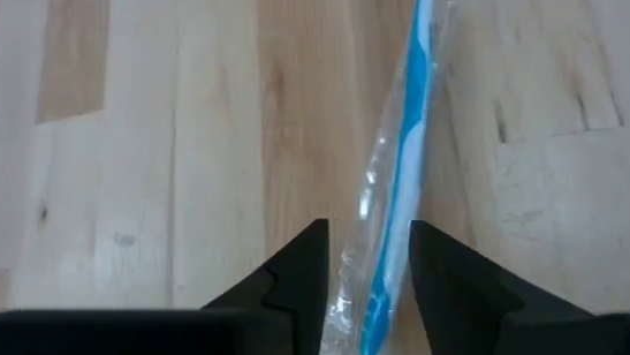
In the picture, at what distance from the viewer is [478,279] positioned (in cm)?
6.7

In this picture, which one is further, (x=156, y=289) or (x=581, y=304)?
(x=156, y=289)

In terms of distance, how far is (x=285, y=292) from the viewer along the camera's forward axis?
65mm

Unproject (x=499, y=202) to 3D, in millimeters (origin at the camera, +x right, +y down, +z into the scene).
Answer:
(63, 8, 124)

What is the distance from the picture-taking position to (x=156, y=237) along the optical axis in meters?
0.168

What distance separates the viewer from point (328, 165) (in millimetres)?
147

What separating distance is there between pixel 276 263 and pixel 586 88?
12.0 centimetres

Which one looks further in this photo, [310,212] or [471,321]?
[310,212]

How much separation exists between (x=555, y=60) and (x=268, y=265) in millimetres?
122

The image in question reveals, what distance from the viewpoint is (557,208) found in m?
0.118

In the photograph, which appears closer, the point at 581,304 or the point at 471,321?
the point at 471,321

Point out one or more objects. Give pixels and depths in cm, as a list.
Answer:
- brush (400,192): 13.0 cm

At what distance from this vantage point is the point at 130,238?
173 millimetres

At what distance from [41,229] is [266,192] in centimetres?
12.3

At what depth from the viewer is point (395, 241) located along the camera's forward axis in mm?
129

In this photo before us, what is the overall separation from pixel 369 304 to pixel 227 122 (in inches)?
3.80

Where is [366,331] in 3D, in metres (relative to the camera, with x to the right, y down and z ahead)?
(0.017, 0.052, 0.127)

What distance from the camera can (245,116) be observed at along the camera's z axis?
0.164m
